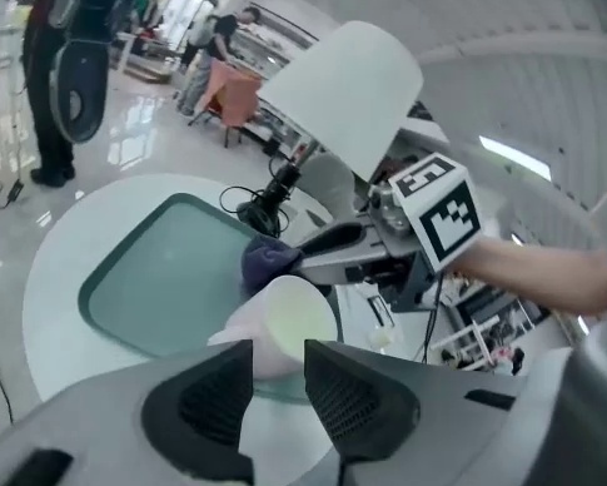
Point to the teal mat. (150, 282)
